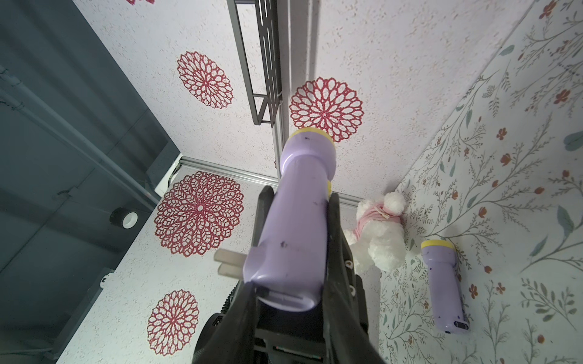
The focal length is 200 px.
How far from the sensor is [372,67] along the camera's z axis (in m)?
0.448

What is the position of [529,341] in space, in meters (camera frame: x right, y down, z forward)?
(0.245, 0.155, 0.208)

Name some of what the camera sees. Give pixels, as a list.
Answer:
- plug (228, 261)

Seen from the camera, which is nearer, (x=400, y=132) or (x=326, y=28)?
(x=326, y=28)

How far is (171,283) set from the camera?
0.738 meters

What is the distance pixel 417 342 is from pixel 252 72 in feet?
2.200

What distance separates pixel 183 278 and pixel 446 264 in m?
0.795

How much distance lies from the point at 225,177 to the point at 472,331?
0.908m

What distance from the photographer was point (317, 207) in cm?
11.5

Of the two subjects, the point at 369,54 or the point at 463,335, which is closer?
the point at 463,335

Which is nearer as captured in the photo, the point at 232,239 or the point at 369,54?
the point at 369,54

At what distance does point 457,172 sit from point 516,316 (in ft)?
0.737

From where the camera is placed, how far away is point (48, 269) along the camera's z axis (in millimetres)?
2196

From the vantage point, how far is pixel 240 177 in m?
0.953

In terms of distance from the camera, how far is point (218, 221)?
855 mm

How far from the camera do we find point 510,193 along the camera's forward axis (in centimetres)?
26.0

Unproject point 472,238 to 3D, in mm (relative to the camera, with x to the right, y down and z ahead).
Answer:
(280, 85, 310)

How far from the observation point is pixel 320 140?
155 millimetres
